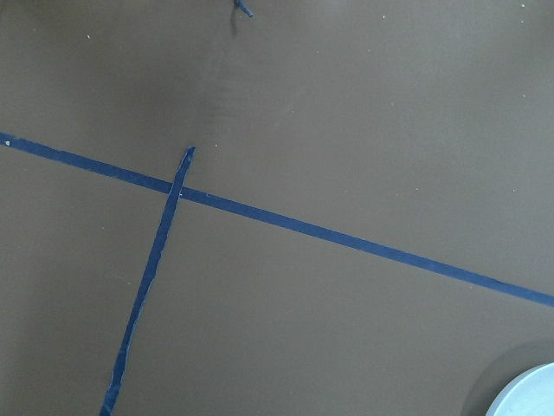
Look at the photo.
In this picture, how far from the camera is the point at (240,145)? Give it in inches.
That's 14 in.

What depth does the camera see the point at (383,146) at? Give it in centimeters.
37 cm from the camera.

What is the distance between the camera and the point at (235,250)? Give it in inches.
Maybe 13 in.

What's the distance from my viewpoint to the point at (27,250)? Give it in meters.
Approximately 0.32 m.

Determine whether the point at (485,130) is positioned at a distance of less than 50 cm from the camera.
Yes

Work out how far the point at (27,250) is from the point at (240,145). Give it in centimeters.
roughly 19 cm

